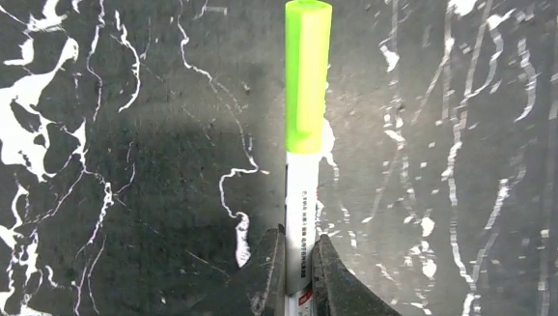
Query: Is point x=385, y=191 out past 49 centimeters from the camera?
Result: No
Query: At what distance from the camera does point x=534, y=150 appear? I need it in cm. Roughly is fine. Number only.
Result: 21
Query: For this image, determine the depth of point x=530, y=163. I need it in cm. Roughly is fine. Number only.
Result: 21
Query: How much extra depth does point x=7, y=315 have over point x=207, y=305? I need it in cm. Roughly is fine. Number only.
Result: 9
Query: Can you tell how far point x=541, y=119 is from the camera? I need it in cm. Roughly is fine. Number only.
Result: 21
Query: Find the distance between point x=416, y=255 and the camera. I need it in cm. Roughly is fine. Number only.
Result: 20
